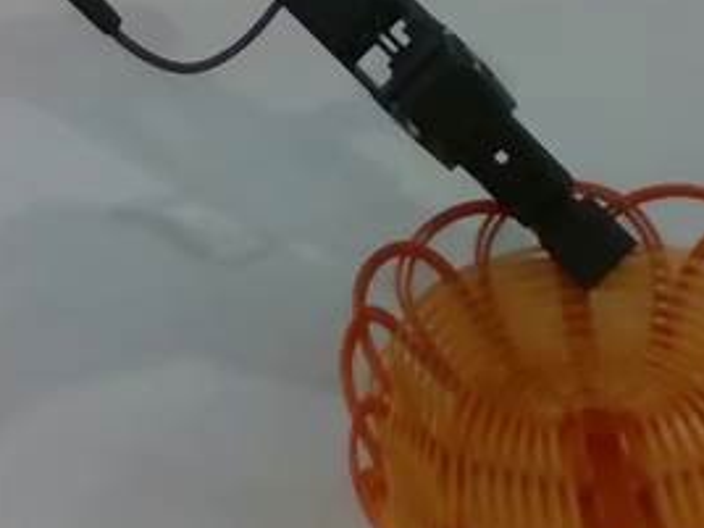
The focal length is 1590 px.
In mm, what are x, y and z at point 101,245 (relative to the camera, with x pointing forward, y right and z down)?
(487, -77, -6)

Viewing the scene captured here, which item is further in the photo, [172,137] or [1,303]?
[172,137]

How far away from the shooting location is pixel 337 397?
420mm

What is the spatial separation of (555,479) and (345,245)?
12.5 centimetres

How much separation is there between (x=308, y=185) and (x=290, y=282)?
59mm

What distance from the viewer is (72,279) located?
1.543 feet

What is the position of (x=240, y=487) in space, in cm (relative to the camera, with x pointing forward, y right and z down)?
(38.8, -2.7, 5.4)

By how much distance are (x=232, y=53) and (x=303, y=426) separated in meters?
0.238

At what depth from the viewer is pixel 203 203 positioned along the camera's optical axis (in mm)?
509

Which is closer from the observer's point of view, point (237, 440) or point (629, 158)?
point (237, 440)

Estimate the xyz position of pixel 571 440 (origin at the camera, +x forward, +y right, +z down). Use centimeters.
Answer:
(40.0, 5.5, 4.4)

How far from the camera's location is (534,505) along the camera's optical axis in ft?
1.246

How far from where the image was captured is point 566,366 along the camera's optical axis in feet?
1.347

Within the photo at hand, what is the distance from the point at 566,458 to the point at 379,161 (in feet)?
0.547

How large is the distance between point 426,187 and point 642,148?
0.078m

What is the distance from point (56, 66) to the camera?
600 mm

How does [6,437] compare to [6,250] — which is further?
[6,250]

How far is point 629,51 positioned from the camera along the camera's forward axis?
60.7 cm

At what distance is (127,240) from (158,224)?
0.013 m

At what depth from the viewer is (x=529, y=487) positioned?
38.5 centimetres

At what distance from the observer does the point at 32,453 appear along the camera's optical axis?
401mm
